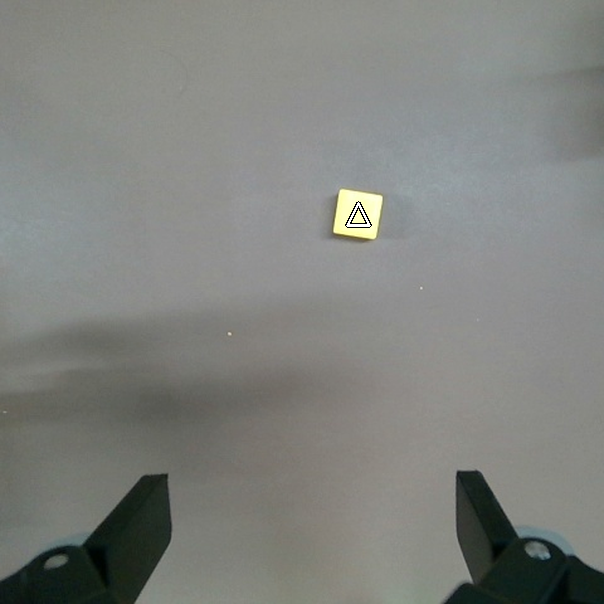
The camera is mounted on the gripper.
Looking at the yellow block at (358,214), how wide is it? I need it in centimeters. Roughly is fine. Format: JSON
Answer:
{"estimate_cm": 5}
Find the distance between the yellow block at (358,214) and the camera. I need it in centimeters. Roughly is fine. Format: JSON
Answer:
{"estimate_cm": 54}
